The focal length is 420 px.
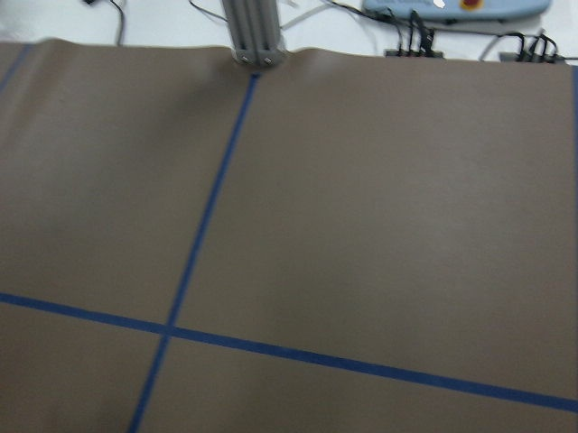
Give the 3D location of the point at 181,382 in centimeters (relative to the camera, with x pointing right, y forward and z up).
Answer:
(-10.5, 40.9, -16.4)

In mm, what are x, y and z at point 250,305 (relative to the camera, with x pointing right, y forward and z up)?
(-40, 429, -93)

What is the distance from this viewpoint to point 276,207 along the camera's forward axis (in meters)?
0.467

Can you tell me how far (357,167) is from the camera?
47.5cm

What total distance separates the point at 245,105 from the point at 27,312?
0.343 metres

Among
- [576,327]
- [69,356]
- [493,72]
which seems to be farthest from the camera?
[493,72]

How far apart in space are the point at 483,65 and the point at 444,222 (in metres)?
0.216

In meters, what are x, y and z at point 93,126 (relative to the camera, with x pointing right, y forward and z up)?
(-0.251, 0.535, 0.114)

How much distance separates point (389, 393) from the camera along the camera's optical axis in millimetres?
386

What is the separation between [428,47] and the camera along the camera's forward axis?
618 mm

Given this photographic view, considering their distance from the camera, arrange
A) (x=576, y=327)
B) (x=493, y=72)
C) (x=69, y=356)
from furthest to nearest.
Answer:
(x=493, y=72)
(x=69, y=356)
(x=576, y=327)

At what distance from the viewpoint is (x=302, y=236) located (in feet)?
1.479

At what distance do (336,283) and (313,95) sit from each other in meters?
0.238

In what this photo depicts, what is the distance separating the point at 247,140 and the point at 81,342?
11.27 inches

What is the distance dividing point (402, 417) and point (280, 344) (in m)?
0.130

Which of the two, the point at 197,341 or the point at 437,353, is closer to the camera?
the point at 437,353

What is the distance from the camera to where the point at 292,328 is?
417mm

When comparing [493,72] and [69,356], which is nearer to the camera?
[69,356]

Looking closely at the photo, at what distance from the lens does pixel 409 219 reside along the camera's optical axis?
44.6cm

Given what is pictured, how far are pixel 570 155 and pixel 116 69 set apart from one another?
56.9 centimetres

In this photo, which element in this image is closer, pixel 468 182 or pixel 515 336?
pixel 515 336

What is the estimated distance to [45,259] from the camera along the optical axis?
473mm

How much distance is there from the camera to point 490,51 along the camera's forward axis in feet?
2.077
